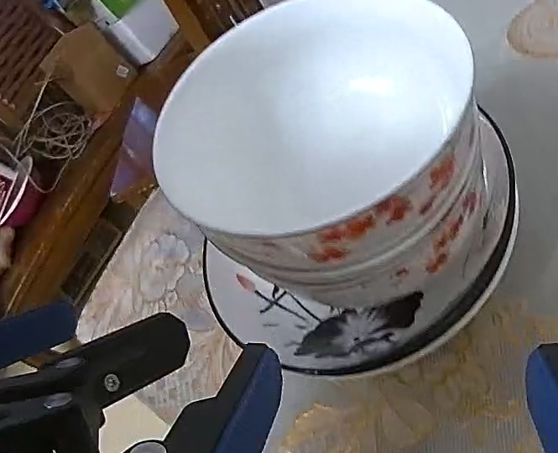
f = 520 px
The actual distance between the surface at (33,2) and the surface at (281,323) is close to 2.02 metres.
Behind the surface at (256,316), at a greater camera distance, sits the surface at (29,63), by 1.52 metres.
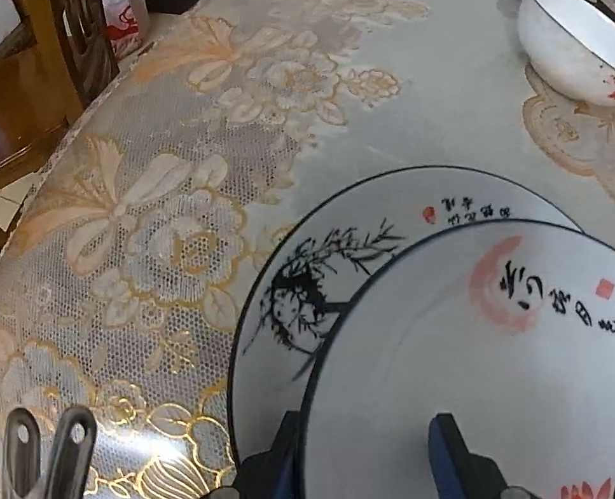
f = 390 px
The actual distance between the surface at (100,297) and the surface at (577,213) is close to 0.27 metres.
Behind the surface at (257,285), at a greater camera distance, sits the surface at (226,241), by 0.05 metres.
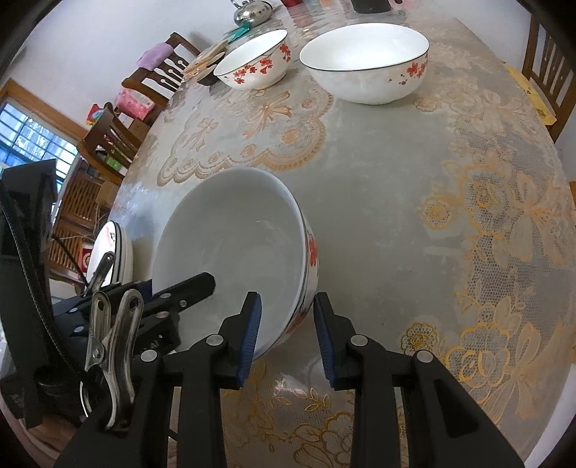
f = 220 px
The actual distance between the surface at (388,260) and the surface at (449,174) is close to 0.09 metres.
